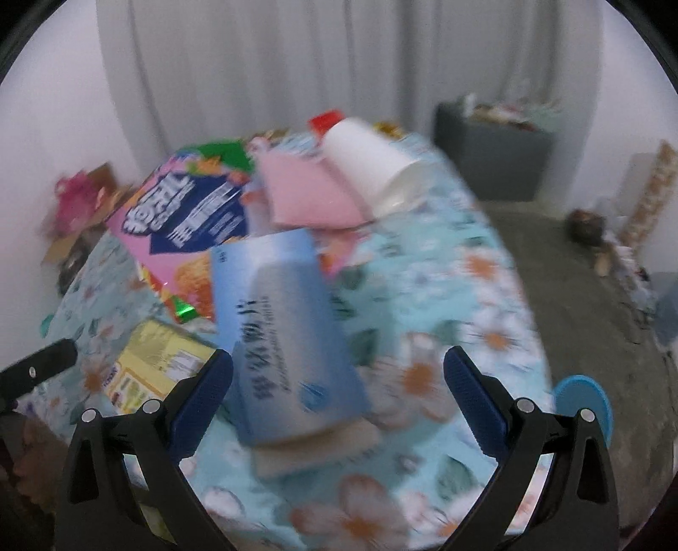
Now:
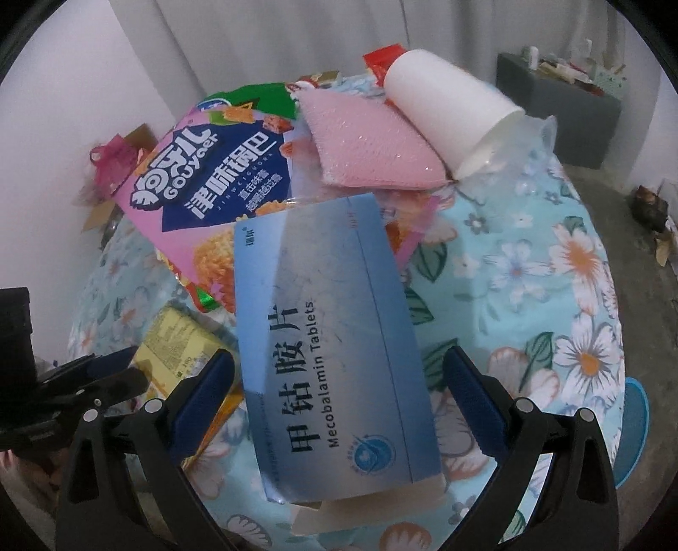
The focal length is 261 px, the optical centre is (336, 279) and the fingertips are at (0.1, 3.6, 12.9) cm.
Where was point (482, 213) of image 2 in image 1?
[395, 242]
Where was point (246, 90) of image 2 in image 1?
[214, 146]
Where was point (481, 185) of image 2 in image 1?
[395, 222]
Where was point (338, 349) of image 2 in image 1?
[290, 339]
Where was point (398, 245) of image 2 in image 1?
[329, 267]
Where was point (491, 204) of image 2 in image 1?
[403, 235]
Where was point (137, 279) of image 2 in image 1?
[113, 301]
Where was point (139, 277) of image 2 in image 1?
[115, 300]
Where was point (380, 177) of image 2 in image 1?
[315, 218]
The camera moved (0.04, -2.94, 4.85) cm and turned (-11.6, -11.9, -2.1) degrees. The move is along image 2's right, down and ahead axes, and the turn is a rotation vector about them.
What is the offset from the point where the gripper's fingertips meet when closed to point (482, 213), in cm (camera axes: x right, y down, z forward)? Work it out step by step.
Match in image 1: (395, 242)
Lens distortion: too large to triangulate
Estimated depth ≈ 15.0 cm
Right of the camera ≈ 9.7 cm
Down from the camera ≈ -4.4 cm
Offset = (right, down, depth) - fingertips = (9.7, -4.4, 15.0) - (0.1, 3.6, 12.9) = (9.6, -8.0, 2.1) cm
Would closing now pinch that exact spot? no
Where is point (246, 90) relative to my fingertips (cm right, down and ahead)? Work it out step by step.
Match in image 1: (214, 146)
Lens distortion: too large to triangulate
Estimated depth ≈ 19.3 cm
Right of the camera ≈ -8.8 cm
Down from the camera ≈ -18.4 cm
Offset = (right, down, depth) - fingertips = (-8.8, -18.4, 19.3) - (0.1, 3.6, 12.9) = (-8.9, -22.0, 6.4) cm
Would closing now pinch that exact spot? no
